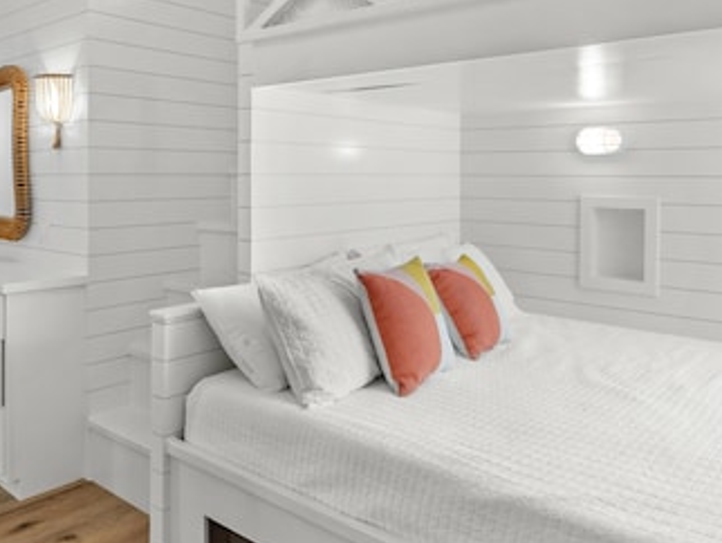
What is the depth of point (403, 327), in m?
2.060
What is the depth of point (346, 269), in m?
2.587
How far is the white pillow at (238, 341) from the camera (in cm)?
212.3
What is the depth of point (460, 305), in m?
2.375
